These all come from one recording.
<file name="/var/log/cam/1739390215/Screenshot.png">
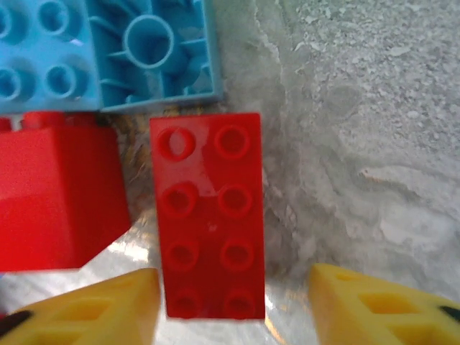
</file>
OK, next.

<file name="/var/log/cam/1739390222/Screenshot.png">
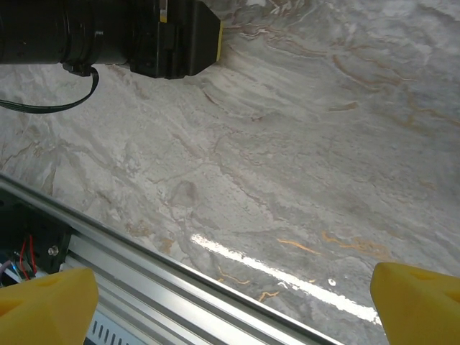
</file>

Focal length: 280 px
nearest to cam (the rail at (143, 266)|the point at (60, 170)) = the rail at (143, 266)
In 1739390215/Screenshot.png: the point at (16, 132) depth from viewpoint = 70 millimeters
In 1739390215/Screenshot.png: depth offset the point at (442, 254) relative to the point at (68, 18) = 24 millimeters
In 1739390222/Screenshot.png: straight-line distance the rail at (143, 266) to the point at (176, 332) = 81 millimeters
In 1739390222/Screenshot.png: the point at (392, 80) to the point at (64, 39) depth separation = 50 millimeters
